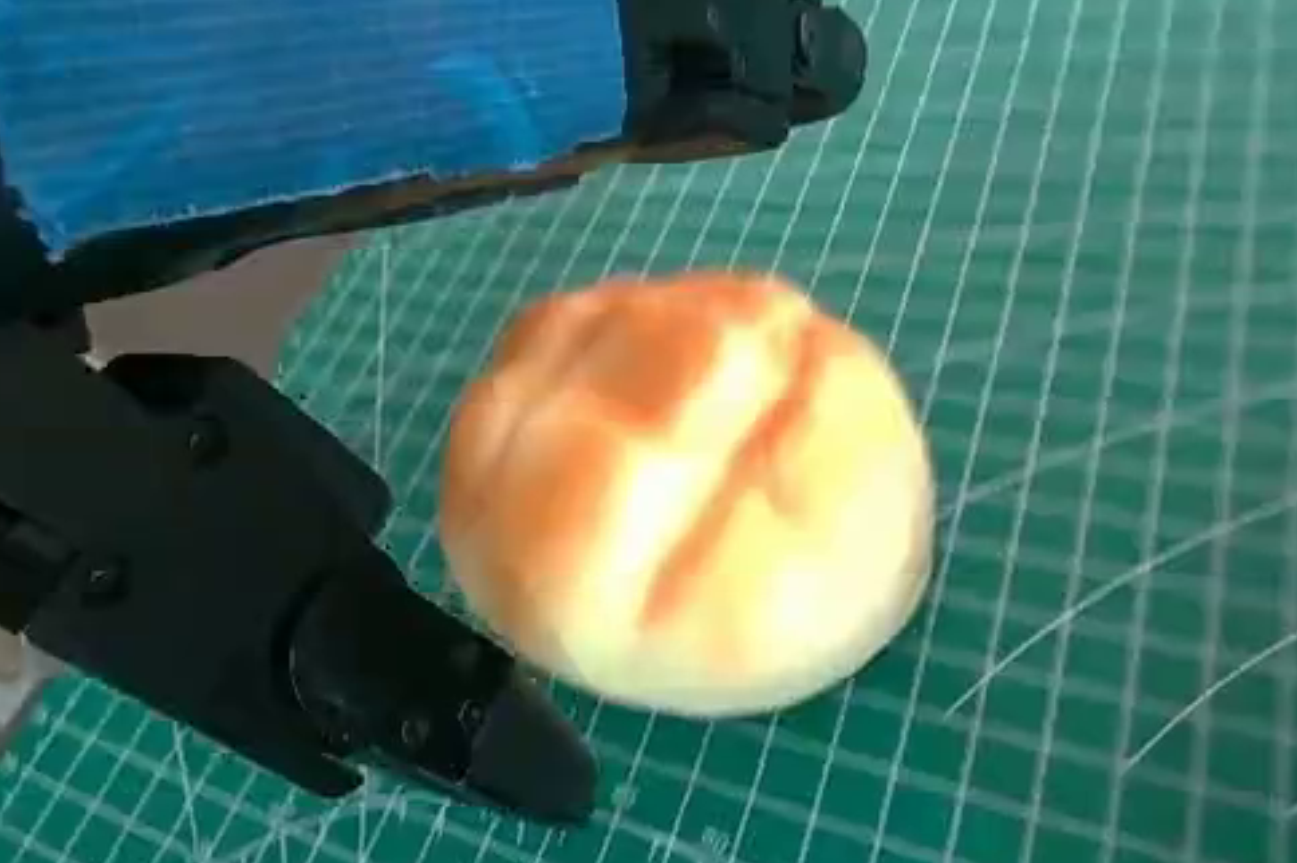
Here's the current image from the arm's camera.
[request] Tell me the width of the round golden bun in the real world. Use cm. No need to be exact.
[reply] 8 cm.
